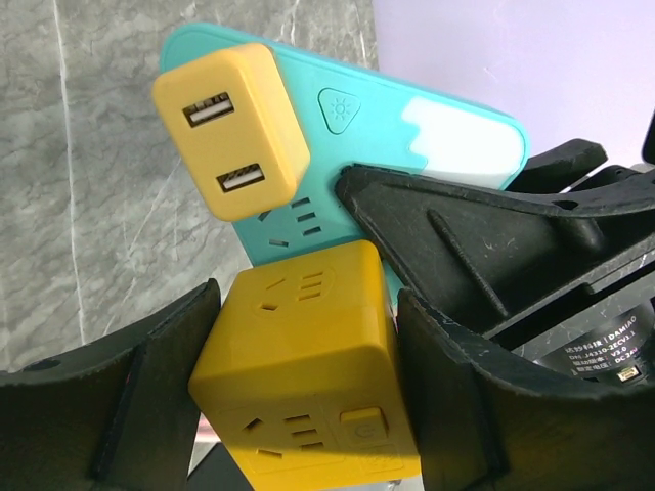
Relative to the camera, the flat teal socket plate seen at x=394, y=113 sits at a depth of 0.136 meters.
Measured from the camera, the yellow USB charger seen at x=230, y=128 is 0.101 meters away.
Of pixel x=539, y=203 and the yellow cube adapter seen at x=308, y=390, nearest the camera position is the yellow cube adapter seen at x=308, y=390.
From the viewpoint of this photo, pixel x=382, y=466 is 0.118 meters away.
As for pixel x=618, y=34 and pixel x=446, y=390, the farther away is pixel x=618, y=34.
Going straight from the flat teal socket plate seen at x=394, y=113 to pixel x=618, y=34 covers 0.439 meters.
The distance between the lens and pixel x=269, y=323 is 0.121 meters.
